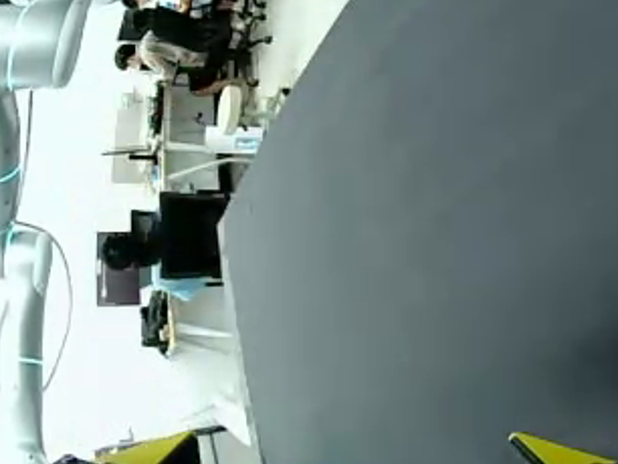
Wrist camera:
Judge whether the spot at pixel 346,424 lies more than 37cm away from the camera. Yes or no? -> yes
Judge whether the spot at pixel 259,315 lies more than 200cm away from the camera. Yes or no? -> no
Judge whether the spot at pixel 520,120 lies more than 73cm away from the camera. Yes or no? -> no
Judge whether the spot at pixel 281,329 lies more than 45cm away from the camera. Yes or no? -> yes
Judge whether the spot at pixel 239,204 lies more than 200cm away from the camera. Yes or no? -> no
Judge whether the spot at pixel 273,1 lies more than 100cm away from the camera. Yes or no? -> yes
